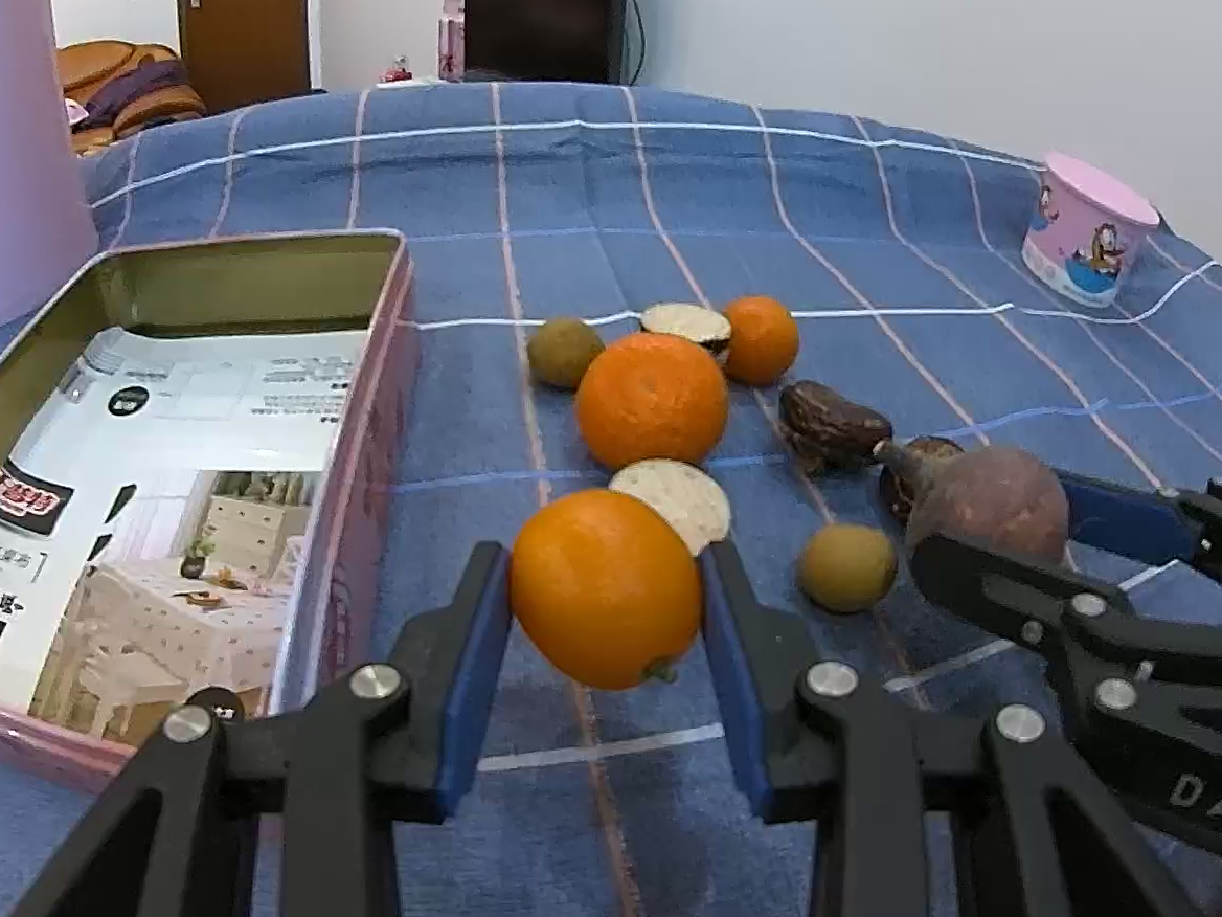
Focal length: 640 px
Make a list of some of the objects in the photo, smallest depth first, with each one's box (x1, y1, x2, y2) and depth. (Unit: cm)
green round fruit: [796, 524, 898, 612], 15.6 cm
white round slice: [609, 458, 731, 556], 15.9 cm
dark brown dried fruit: [779, 381, 893, 475], 19.7 cm
white round slice: [640, 303, 732, 361], 22.3 cm
green round fruit: [526, 317, 605, 390], 22.7 cm
pink paper cup: [1023, 153, 1160, 308], 33.6 cm

